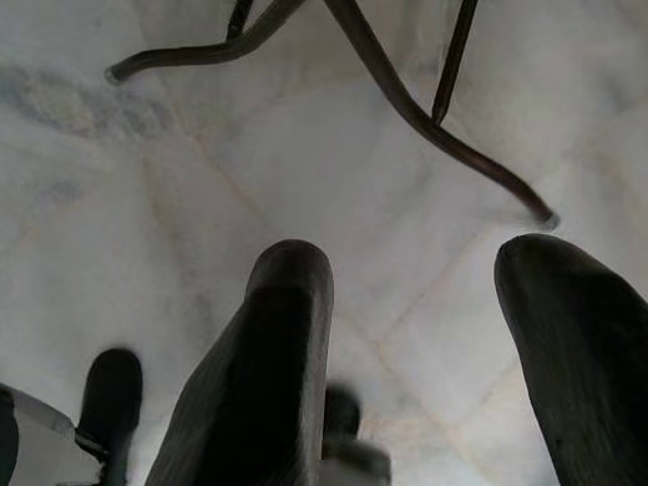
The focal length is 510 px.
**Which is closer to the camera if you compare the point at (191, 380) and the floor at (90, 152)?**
That would be the point at (191, 380).

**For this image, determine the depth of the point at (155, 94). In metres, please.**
Roughly 0.713m from the viewpoint.

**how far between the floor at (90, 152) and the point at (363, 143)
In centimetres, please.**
Best guess: 37.9cm.

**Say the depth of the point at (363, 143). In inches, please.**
The point at (363, 143) sits about 27.3in away.

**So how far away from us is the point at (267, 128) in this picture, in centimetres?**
69.9cm or so.

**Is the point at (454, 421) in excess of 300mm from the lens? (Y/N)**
Y

